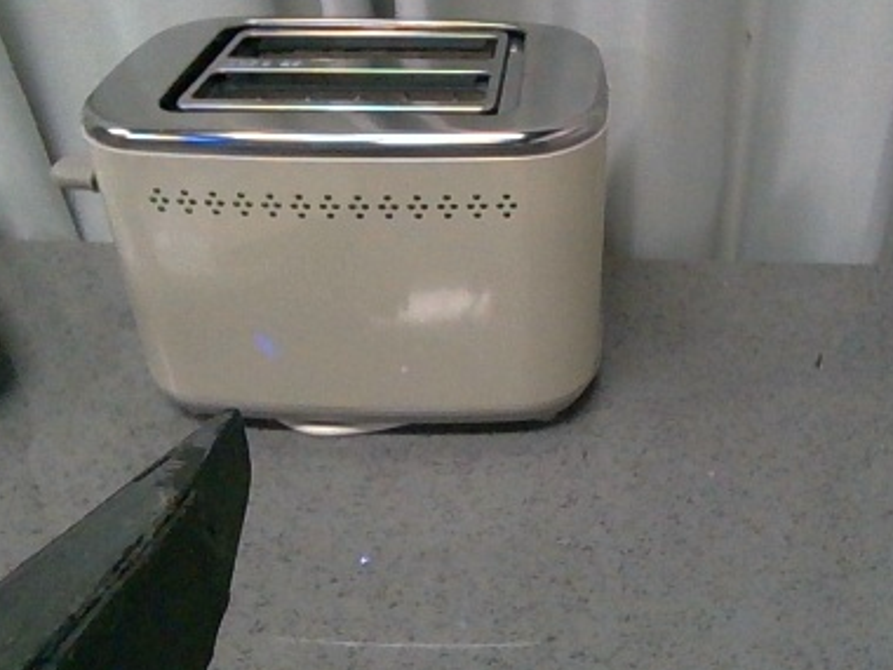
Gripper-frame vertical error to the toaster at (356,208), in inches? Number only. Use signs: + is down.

5.3

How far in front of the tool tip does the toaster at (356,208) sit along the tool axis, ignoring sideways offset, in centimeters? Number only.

29.5

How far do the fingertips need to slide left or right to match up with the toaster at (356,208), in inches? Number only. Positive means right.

-3.6

